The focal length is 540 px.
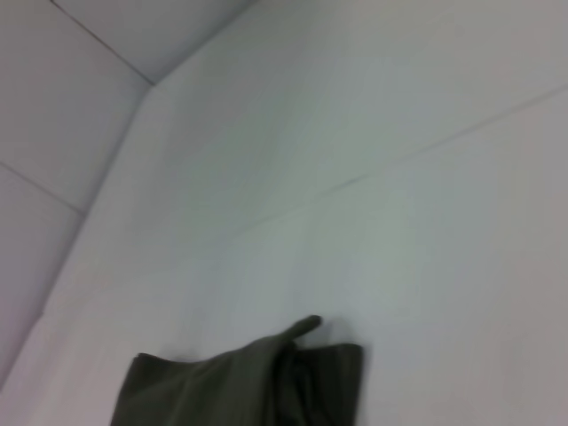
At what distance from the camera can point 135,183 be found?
0.95 meters

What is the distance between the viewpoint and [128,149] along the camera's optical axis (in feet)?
3.65

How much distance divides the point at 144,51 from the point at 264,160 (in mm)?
676

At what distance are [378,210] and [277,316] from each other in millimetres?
122

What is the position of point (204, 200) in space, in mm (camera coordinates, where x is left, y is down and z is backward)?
(109, -18, -690)

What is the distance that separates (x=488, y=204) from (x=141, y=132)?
34.84 inches

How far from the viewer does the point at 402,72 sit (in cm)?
51.8

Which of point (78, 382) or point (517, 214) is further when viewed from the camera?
point (78, 382)

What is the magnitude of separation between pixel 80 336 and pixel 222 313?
1.089 ft

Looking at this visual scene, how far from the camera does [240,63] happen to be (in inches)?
35.12

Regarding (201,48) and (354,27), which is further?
(201,48)

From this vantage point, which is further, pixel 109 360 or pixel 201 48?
pixel 201 48

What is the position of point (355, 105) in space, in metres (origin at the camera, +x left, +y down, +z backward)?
(-0.067, -0.111, -0.547)

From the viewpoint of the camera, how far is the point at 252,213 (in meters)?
0.58

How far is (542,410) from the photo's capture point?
10.34 inches

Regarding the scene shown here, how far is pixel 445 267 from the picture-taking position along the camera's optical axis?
1.154 feet

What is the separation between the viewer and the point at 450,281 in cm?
34.3
